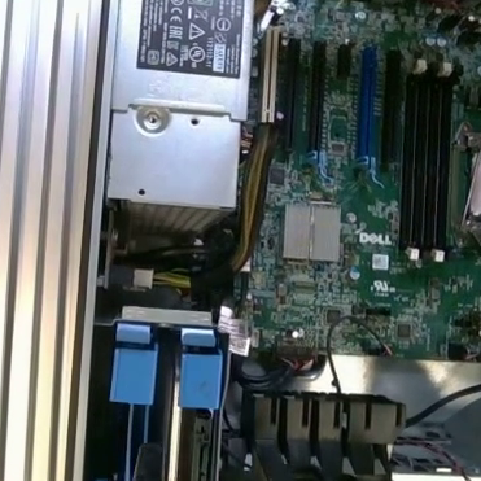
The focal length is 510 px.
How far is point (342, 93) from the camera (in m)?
0.401
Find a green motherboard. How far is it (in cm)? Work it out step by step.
Pixel: (468, 298)
Endpoints: (411, 358), (427, 3)
Apparent span = √((427 - 411)² + (358 - 3)²) = 355 px
Actual span ≈ 28.6 cm
Depth = focal length · actual span / apparent span = 510 · 28.6 / 355 = 41.1 cm
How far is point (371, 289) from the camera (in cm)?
39.7
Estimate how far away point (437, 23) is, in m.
0.409
